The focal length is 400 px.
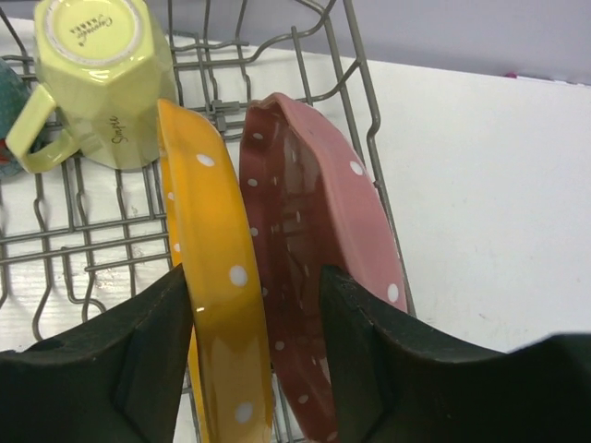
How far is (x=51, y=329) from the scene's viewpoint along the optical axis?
10.74 inches

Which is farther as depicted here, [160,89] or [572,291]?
[572,291]

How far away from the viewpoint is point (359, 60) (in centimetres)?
27.8

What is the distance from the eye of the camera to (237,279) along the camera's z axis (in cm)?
13.0

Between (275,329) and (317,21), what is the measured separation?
0.251 m

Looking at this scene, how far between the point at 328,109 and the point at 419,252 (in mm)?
152

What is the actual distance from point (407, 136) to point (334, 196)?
0.886ft

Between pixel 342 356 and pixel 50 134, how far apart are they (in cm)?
29.2

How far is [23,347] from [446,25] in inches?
16.57

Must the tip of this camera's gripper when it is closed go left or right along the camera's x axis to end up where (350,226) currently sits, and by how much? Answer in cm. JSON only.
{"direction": "right", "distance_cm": 3.3}

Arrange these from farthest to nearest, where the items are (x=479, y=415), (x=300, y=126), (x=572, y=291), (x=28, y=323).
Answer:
(x=572, y=291) → (x=28, y=323) → (x=300, y=126) → (x=479, y=415)

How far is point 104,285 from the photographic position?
0.945 ft

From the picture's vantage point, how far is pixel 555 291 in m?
0.403

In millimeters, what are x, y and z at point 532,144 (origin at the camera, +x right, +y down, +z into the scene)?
(242, -79, 427)

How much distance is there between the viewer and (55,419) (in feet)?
0.169

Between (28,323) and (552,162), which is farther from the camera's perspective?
(552,162)

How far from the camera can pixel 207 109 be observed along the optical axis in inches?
12.61

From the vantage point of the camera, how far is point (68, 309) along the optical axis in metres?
0.278

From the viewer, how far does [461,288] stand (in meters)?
0.374

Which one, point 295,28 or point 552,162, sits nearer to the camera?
point 295,28

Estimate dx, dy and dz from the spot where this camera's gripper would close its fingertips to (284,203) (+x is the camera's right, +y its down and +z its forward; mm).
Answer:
(7, -31, 136)

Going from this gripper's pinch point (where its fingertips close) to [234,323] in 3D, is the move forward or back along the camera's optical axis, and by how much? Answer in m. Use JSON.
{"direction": "back", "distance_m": 0.022}

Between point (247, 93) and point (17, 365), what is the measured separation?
1.072 ft

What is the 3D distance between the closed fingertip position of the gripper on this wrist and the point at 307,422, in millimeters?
133

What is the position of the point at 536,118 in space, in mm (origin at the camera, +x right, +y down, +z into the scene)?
(251, -107, 434)

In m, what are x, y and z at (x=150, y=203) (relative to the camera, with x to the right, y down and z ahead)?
(-0.111, -0.014, 0.301)

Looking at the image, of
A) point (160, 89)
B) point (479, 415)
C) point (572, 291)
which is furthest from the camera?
point (572, 291)
